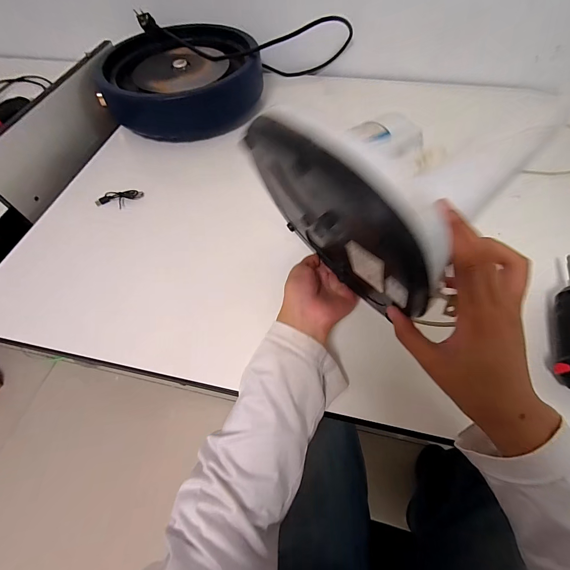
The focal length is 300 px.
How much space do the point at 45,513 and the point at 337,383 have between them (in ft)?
4.343

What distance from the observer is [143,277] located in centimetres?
54.4

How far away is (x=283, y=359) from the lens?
0.894ft

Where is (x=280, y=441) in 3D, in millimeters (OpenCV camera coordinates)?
(-4, 138, 263)

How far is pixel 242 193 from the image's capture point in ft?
1.889

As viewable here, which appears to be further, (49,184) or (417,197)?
(49,184)

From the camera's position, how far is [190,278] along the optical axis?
592mm

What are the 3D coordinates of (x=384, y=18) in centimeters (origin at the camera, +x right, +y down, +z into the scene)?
(20.4, -54.5, 60.7)

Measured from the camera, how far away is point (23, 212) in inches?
19.48

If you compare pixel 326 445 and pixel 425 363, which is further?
pixel 326 445

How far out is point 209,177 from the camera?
1.794ft

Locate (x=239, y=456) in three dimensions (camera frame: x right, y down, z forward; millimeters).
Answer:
(-39, 148, 257)

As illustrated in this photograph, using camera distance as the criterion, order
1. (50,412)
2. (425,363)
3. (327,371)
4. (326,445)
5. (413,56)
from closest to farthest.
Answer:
(425,363)
(327,371)
(326,445)
(413,56)
(50,412)

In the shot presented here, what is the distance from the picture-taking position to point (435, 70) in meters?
0.651

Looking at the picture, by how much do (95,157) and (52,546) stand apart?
1.310 m

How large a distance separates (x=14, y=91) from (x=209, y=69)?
481 millimetres

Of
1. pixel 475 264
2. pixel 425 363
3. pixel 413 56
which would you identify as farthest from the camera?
pixel 413 56

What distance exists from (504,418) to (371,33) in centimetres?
74.7

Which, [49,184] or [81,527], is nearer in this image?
[49,184]

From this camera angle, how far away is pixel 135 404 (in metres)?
1.290

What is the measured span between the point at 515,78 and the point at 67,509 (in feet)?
5.972

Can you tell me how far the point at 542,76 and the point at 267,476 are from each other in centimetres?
85.0

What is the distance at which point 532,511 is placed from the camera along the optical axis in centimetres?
20.5
